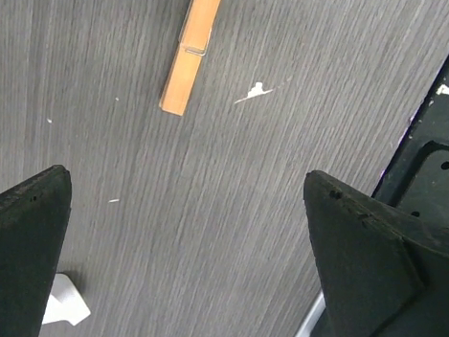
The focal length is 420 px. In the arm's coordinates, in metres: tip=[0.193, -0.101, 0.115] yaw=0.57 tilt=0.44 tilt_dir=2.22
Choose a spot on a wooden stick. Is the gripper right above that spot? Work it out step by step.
Wooden stick: pixel (194, 36)
Where the gripper would land: (194, 92)
Offset right in the picture ≈ -0.001 m
Offset up in the picture ≈ 0.030 m
Picture right, in the arm's axes = (cos(yaw), sin(yaw)) = (cos(0.57), sin(0.57)) = (0.842, 0.540)
Picture up, in the arm's axes = (-sin(yaw), cos(yaw)) = (-0.540, 0.842)
Move = offset right * picture right + offset up * picture up = -0.001 * (0.842, 0.540) + 0.030 * (-0.540, 0.842) = (-0.017, 0.025) m
Goal = tip + move = (0.193, -0.101) + (-0.017, 0.025) = (0.176, -0.076) m
Distance to move = sqrt((-0.017)^2 + 0.025^2) = 0.030 m
Lined up (within 0.02 m)? 0.030 >= 0.02, so no
